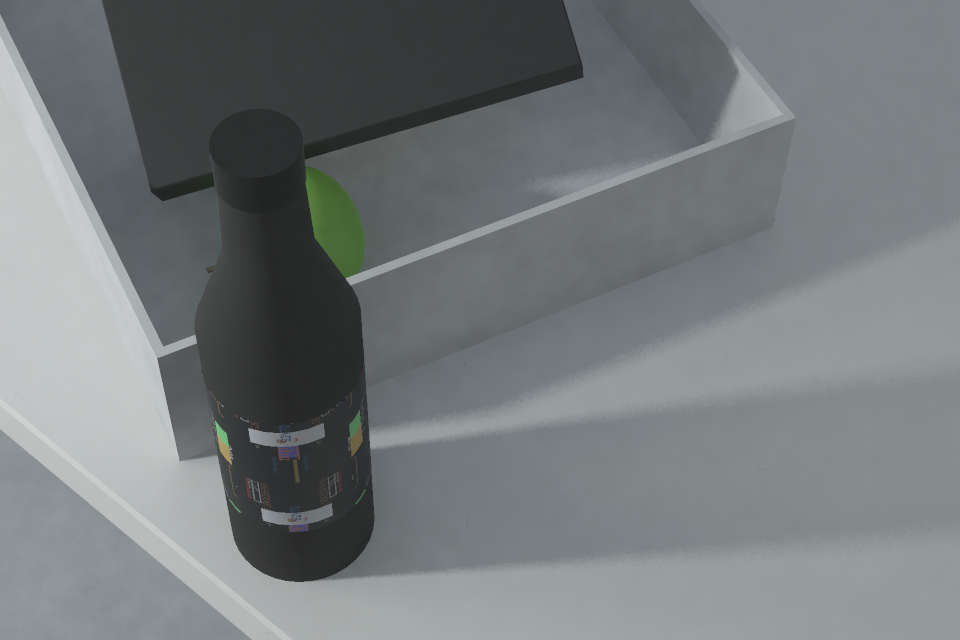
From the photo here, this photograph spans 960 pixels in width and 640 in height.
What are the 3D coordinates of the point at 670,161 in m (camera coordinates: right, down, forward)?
(0.083, -0.069, 0.789)

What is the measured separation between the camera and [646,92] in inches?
36.02

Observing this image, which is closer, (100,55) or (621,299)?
(621,299)

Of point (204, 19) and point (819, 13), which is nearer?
point (204, 19)

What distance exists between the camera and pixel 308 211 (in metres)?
0.606

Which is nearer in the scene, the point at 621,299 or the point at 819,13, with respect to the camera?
the point at 621,299

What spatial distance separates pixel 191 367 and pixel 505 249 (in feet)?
0.469

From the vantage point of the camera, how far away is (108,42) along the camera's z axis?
932 millimetres

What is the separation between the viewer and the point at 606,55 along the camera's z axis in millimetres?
931

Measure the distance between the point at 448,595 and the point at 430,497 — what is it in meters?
0.048

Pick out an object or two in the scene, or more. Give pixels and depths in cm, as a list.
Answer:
- bottle (283, 363): 63.2 cm

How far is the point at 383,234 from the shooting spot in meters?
0.856

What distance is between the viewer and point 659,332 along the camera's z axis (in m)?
0.827

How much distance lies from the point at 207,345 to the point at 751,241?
31.7 centimetres

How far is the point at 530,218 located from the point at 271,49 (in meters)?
0.141

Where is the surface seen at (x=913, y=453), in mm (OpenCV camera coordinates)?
(188, 58, 789)

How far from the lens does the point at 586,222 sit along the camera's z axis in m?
0.791

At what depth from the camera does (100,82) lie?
915 millimetres
